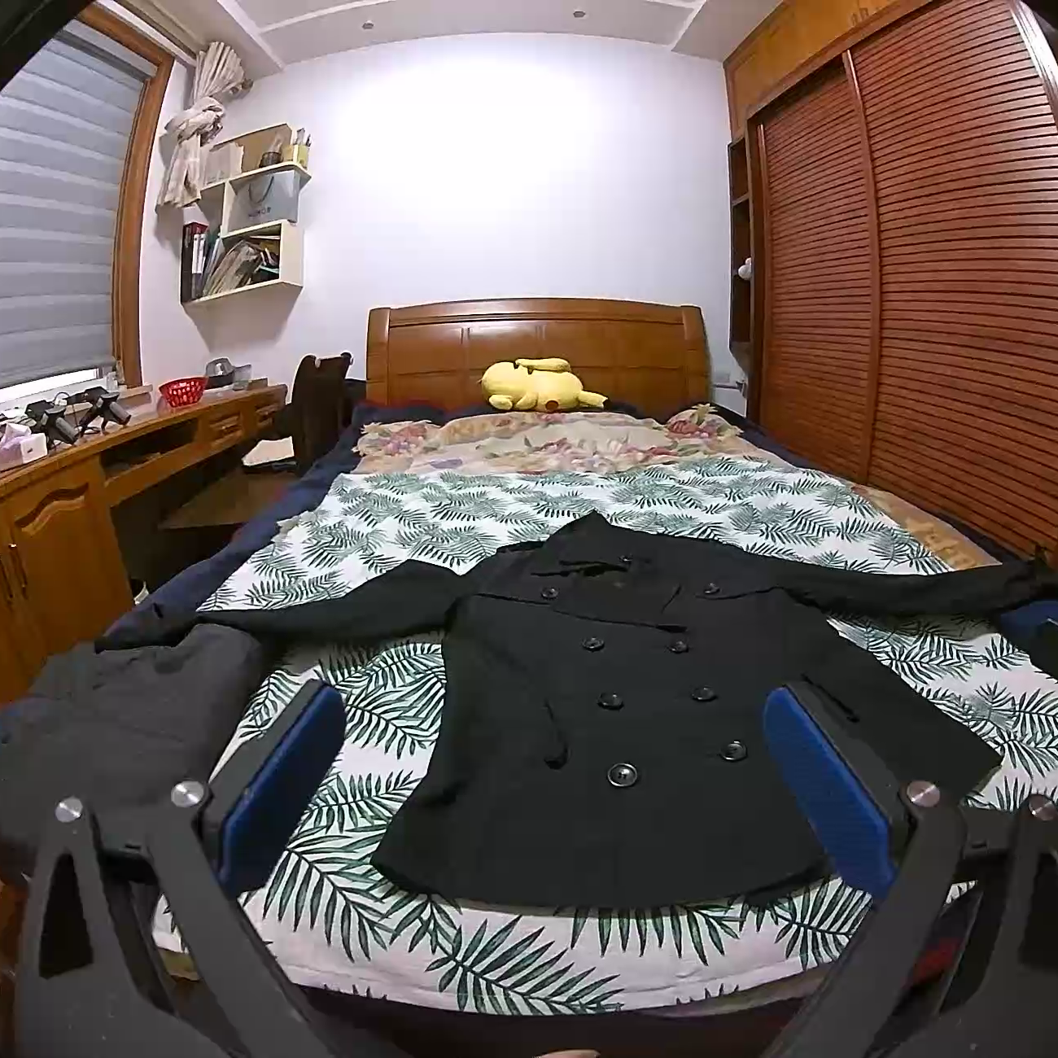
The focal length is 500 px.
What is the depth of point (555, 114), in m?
1.648
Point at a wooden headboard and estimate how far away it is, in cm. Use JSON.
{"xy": [640, 354], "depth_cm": 200.4}
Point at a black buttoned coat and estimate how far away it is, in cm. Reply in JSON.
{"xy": [604, 769], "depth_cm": 36.2}
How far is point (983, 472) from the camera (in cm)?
76.1
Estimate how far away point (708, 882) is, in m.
0.249
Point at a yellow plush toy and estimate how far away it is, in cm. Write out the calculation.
Location: (527, 383)
Edge pixels: (482, 386), (581, 384)
Size in the image = sqrt((581 - 482)^2 + (386 - 384)^2) = 99 px
Actual size ≈ 38.1 cm
Distance from the camera = focal length * actual size / size in the image = 500 * 38.1 / 99 = 192.4 cm
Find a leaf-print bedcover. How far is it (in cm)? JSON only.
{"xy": [328, 916], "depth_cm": 21.1}
